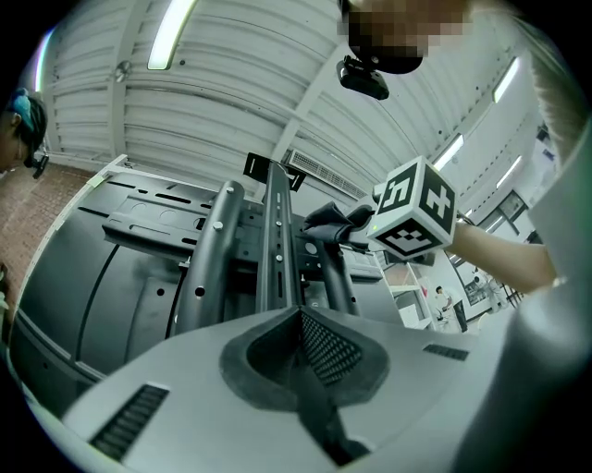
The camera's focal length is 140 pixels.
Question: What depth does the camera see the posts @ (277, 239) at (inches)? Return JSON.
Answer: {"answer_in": 11.1}

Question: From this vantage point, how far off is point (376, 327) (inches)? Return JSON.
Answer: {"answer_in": 2.2}

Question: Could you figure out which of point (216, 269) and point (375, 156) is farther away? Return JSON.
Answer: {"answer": "point (375, 156)"}

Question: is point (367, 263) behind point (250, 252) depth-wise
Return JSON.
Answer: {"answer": true}

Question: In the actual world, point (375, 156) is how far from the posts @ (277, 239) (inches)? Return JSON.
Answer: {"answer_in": 77.3}

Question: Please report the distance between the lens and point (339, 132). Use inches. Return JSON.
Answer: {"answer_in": 51.8}

